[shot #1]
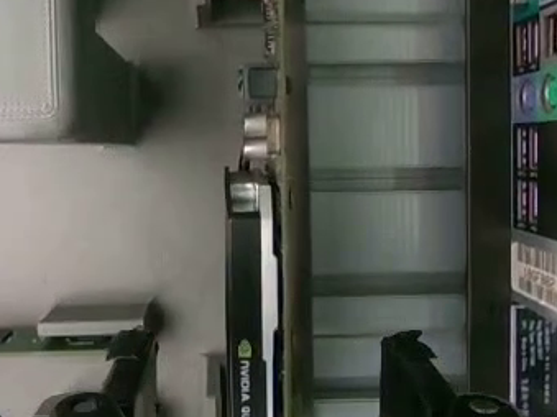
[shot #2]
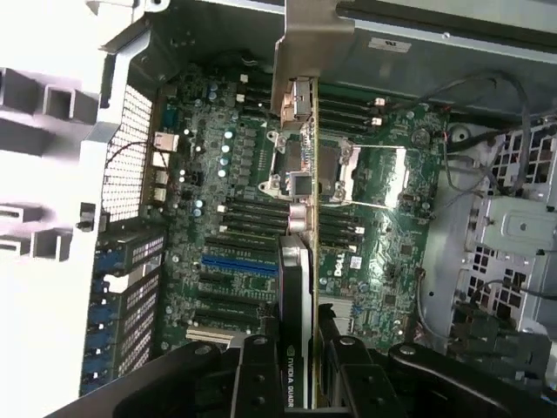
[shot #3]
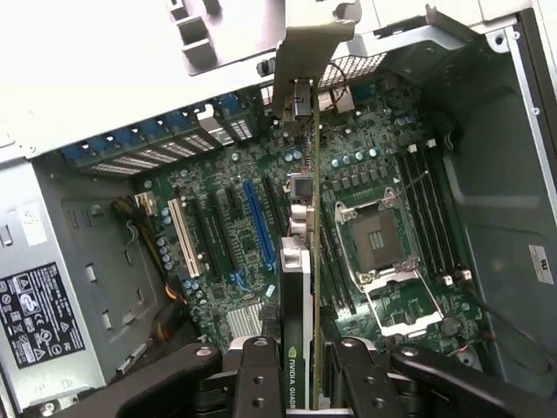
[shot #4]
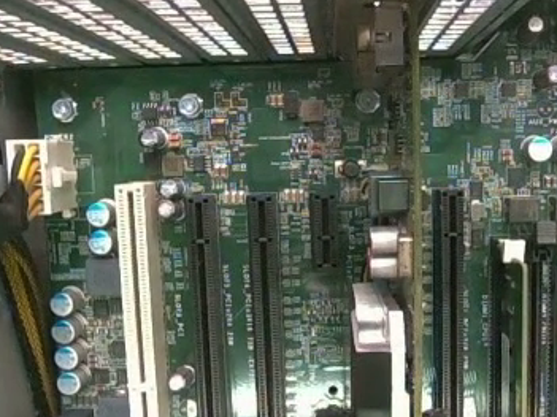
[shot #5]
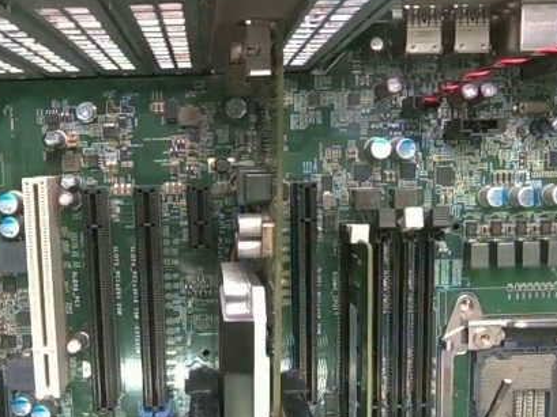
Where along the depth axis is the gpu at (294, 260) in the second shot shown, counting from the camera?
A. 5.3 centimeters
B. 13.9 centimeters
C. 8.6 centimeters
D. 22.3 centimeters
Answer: B.
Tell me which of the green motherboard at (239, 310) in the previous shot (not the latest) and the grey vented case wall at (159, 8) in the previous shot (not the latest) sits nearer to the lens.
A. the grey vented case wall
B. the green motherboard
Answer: A.
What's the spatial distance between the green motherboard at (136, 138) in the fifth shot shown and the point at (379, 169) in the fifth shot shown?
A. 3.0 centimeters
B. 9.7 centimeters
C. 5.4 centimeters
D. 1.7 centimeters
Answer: B.
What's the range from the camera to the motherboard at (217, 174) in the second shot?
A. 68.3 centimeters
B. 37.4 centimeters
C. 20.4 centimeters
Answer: B.
